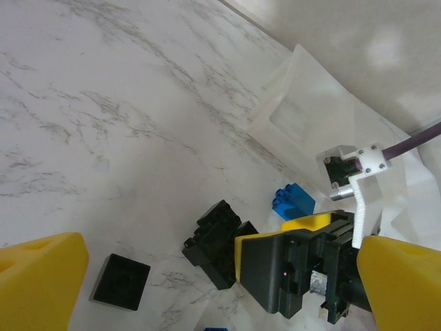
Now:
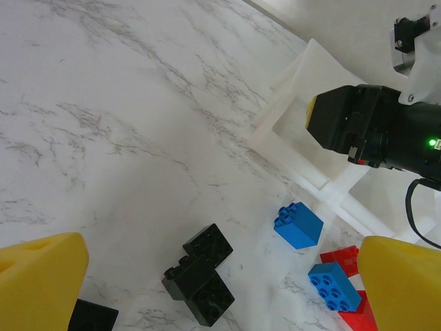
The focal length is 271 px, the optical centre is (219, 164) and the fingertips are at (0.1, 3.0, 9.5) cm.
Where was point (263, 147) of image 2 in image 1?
[262, 135]
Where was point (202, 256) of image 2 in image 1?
[217, 225]
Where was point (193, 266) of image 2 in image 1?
[210, 233]
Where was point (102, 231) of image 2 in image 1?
[126, 203]
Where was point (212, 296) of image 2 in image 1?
[229, 261]
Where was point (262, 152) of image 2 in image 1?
[260, 139]
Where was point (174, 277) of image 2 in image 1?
[196, 243]
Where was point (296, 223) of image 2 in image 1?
[292, 201]
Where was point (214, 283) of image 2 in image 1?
[229, 250]
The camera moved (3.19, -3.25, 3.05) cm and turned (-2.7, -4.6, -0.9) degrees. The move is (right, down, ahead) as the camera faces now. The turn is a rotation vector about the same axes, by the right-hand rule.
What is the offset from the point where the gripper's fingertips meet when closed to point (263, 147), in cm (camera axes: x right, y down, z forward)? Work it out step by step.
In image 1: (262, 135)
Lens distortion: small
Corrected for the turn = (262, 135) rotated by (2.7, 4.6, 0.9) degrees = (286, 122)
Disparity in y = 122 − 147 = -25 px
Pixels from centre = 122 − 164 = -42 px
Depth = (focal length × move down − pixels from centre × move ahead) / disparity = (271 × (-3.25) − (-42) × 3.05) / (-25) = (-880.75 − (-128.1)) / (-25) = -752.65 / (-25) = 30.1 cm
Right of the camera = (x − centre x) × depth / focal length = (263 − 219) × 30.1 / 271 = 4.9 cm
Down from the camera = (y − centre y) × depth / focal length = (147 − 164) × 30.1 / 271 = -1.9 cm
Offset = (right, down, depth) − fingertips = (4.9, -1.9, 30.1) − (0.1, 3.0, 9.5) = (4.8, -4.9, 20.6) cm
Would the fingertips close on that exact spot? no
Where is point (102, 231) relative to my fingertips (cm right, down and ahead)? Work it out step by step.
In image 1: (126, 203)
Lens distortion: small
Corrected for the turn = (126, 203) rotated by (2.7, 4.6, 0.9) degrees = (150, 188)
Disparity in x = 150 − 102 = 48 px
Pixels from centre = 150 − 219 = -69 px
Depth = (focal length × move right − pixels from centre × move ahead) / disparity = (271 × 3.19 − (-69) × 3.05) / 48 = (864.49 − (-210.45)) / 48 = 1074.94 / 48 = 22.4 cm
Right of the camera = (x − centre x) × depth / focal length = (102 − 219) × 22.4 / 271 = -9.7 cm
Down from the camera = (y − centre y) × depth / focal length = (231 − 164) × 22.4 / 271 = 5.5 cm
Offset = (right, down, depth) − fingertips = (-9.7, 5.5, 22.4) − (0.1, 3.0, 9.5) = (-9.8, 2.5, 12.9) cm
Would the fingertips close on that exact spot? no
